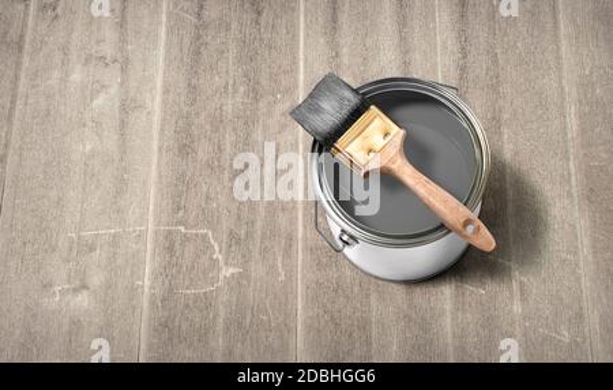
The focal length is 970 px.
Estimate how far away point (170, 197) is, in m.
1.105
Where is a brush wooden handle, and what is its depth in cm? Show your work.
Location: (435, 197)
Edge pixels: (384, 147), (492, 250)
Size in pixels = sqrt((492 - 384)^2 + (250 - 147)^2) = 149 px
Actual size: about 13.5 cm
Depth = focal length * actual size / size in pixels = 970 * 13.5 / 149 = 87.9 cm
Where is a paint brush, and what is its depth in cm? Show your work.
Location: (380, 150)
Edge pixels: (309, 93), (495, 246)
Size in pixels = sqrt((495 - 309)^2 + (246 - 93)^2) = 241 px
Actual size: about 22.7 cm
Depth = focal length * actual size / size in pixels = 970 * 22.7 / 241 = 91.4 cm
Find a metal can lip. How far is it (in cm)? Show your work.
Location: (476, 184)
Edge pixels: (349, 233), (465, 104)
Size in pixels = sqrt((465 - 349)^2 + (233 - 104)^2) = 173 px
Actual size: about 16.7 cm
Depth = focal length * actual size / size in pixels = 970 * 16.7 / 173 = 93.6 cm
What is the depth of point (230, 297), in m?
1.074
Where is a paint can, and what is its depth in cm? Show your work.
Location: (398, 207)
Edge pixels: (368, 273), (451, 87)
Size in pixels = sqrt((451 - 368)^2 + (273 - 87)^2) = 204 px
Actual size: about 20.1 cm
Depth = focal length * actual size / size in pixels = 970 * 20.1 / 204 = 95.6 cm
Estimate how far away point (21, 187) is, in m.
1.114
